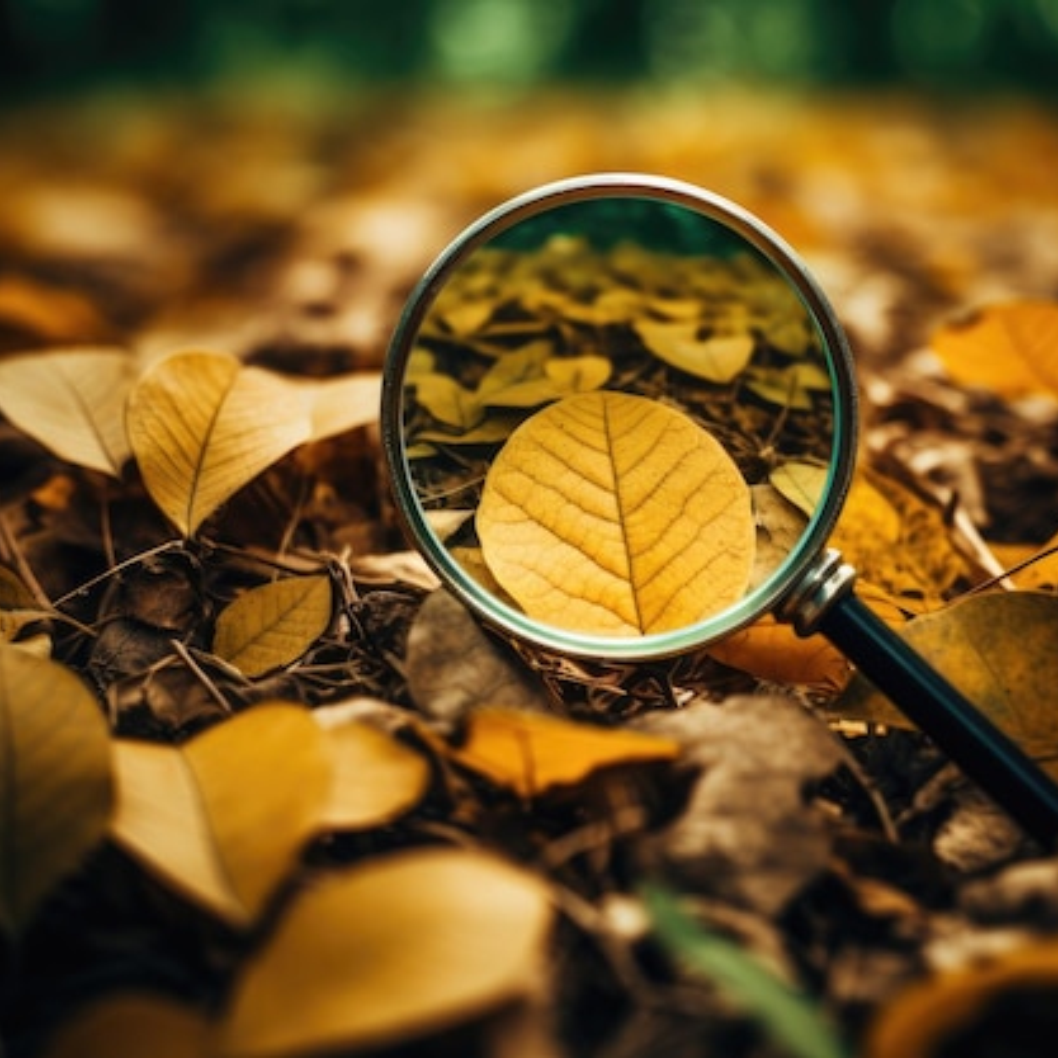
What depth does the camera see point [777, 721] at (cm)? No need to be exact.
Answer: 23 cm.
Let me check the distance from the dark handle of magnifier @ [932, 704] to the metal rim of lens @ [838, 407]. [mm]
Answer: 62 mm.
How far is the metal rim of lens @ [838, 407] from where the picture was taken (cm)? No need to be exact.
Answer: 25 cm.
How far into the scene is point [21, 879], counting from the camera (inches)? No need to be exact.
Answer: 8 in.
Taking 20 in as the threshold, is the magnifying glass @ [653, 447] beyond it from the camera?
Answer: No.
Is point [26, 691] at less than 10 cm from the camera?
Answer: No.
